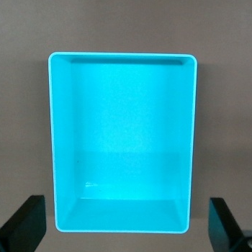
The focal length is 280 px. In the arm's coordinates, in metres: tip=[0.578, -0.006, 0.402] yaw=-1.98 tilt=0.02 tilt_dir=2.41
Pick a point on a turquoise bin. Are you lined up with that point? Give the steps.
Turquoise bin: at (122, 144)
Where the gripper would land: (142, 104)
Gap right in the picture ≈ -0.041 m
Gap up in the picture ≈ -0.084 m
Picture right, in the arm's axes = (cos(yaw), sin(yaw)) = (cos(-1.98), sin(-1.98)) = (-0.398, -0.917)
Picture up, in the arm's axes = (-sin(yaw), cos(yaw)) = (0.917, -0.398)
Move = gap right × picture right + gap up × picture up = -0.041 × (-0.398, -0.917) + (-0.084) × (0.917, -0.398) = (-0.061, 0.071) m
Goal = tip + move = (0.578, -0.006) + (-0.061, 0.071) = (0.517, 0.065) m
Length of the move = √((-0.061)² + 0.071²) = 0.094 m
Lined up (within 0.02 m)? 0.094 ≥ 0.02, so no
